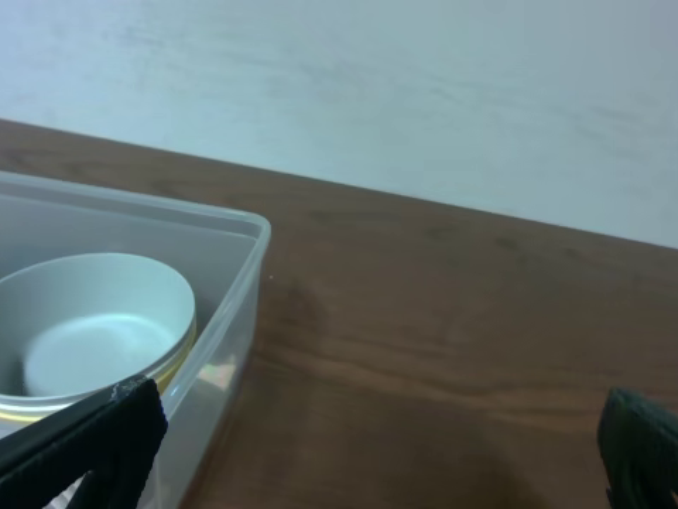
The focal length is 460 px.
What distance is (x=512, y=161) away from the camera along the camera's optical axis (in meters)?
0.560

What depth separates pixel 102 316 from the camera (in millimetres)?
314

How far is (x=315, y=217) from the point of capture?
0.536m

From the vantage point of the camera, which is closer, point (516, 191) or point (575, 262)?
point (575, 262)

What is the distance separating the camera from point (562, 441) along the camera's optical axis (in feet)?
0.974

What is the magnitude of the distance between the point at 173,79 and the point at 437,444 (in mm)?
541

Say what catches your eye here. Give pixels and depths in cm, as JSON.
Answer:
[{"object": "pale wall", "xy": [493, 98], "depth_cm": 52.8}]

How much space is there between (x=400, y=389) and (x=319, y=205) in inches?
11.47

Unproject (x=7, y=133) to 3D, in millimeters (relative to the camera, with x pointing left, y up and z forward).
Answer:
(442, 162, 645)

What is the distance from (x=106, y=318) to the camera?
31.3 cm

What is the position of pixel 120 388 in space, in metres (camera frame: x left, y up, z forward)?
(0.040, -0.025, 0.088)

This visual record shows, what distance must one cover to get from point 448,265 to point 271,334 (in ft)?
0.685

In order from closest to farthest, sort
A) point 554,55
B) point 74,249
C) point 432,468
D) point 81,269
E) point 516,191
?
point 432,468 → point 81,269 → point 74,249 → point 554,55 → point 516,191

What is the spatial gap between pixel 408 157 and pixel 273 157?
0.598 feet

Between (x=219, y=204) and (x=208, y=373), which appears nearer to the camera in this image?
(x=208, y=373)

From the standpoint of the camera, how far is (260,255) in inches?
11.28

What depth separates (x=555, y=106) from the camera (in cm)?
51.8

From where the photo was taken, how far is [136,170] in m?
0.592
